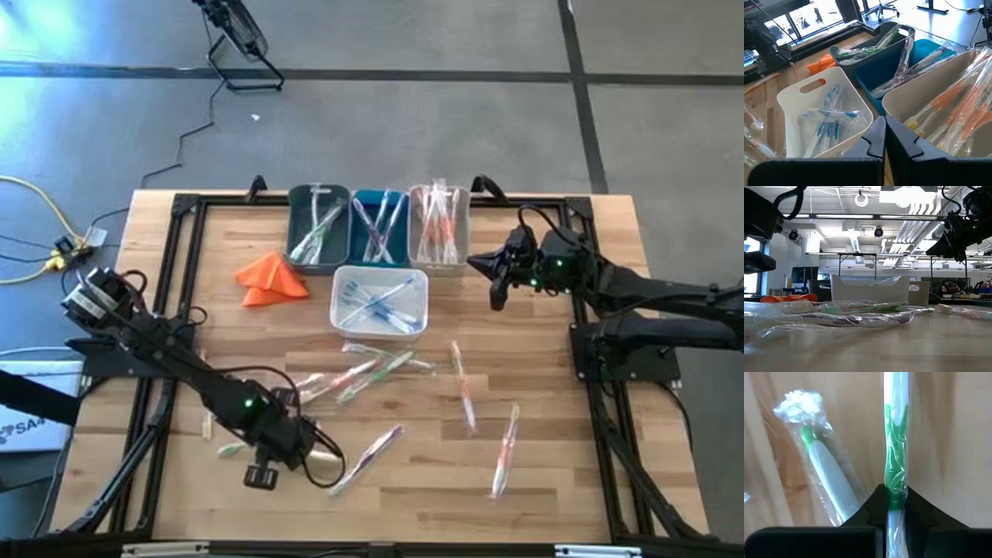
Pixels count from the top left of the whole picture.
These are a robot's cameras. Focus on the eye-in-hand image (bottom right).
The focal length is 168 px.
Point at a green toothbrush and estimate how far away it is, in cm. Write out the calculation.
Position in the image: (895, 449)
Edges: (885, 465), (907, 464)
Size in the image = √((907 - 885)² + (465 - 464)²) = 22 px
True size ≈ 1.3 cm
Depth = focal length × true size / size in the image = 168 × 1.3 / 22 = 9.9 cm
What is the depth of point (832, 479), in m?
0.100
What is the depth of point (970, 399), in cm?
10.8
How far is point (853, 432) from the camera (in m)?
0.102
